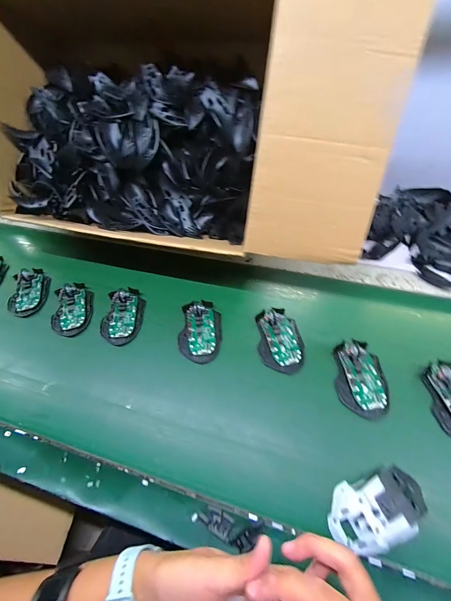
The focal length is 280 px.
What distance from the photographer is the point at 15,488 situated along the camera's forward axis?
1238 millimetres

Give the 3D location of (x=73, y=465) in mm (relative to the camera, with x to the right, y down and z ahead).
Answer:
(-211, 229, 387)

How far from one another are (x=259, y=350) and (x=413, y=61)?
430 mm

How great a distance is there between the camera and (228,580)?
217mm

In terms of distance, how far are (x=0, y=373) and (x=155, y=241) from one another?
0.347 meters

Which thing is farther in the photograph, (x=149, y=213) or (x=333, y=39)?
(x=149, y=213)

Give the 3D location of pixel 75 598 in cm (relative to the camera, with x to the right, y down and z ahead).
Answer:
(-13.3, 26.5, 24.8)

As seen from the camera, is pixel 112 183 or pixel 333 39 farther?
pixel 112 183

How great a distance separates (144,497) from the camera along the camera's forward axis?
358 millimetres

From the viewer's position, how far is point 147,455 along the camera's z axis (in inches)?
15.37

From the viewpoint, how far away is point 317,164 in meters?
0.401

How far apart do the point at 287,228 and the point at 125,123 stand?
32.9 cm

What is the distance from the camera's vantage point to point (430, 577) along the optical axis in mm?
306

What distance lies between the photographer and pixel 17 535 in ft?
4.010

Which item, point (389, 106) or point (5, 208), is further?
point (5, 208)

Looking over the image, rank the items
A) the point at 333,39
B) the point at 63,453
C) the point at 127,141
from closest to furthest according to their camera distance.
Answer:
the point at 333,39 < the point at 63,453 < the point at 127,141

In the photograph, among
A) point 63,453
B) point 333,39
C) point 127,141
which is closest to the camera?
point 333,39

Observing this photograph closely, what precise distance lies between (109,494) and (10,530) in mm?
1379

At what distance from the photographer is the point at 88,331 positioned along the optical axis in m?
0.514

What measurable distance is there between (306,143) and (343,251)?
6.50 inches

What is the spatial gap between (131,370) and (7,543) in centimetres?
142.0

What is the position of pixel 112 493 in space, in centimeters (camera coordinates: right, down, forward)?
(-14.7, 25.0, 36.1)

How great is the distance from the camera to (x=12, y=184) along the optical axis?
54.8cm
